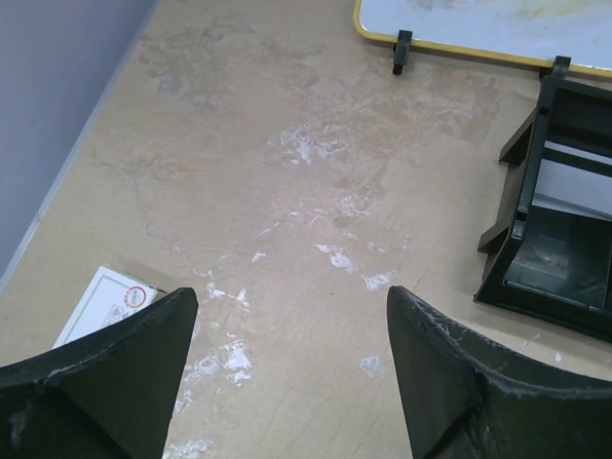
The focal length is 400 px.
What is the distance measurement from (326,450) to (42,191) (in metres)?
0.38

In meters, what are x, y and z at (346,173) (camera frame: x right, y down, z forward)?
(0.039, -0.054, 0.379)

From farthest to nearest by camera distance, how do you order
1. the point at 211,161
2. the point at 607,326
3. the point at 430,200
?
the point at 211,161 → the point at 430,200 → the point at 607,326

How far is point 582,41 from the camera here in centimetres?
35.8

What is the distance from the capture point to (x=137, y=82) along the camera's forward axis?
1.414 ft

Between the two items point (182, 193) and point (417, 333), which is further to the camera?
point (182, 193)

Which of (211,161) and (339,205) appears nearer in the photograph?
(339,205)

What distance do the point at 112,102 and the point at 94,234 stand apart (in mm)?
148

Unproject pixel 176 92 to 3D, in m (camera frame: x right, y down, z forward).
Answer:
(-0.137, -0.145, 0.423)

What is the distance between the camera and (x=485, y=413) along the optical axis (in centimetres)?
6.8

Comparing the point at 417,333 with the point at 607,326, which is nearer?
the point at 417,333

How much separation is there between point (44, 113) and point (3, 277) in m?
0.17

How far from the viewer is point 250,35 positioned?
1.437 feet

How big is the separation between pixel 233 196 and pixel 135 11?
28.0 centimetres

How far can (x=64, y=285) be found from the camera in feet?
1.20

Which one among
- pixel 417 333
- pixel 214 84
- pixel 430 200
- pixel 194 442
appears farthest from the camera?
pixel 214 84

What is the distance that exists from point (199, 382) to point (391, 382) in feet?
0.52

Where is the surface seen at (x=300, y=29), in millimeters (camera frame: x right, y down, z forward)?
(-6, -220, 436)

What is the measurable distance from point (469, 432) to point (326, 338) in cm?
26.6

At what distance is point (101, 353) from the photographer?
85 millimetres

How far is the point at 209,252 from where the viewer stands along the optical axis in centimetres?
36.5

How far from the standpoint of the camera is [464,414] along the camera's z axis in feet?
0.25

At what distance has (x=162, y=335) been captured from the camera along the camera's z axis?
0.376ft
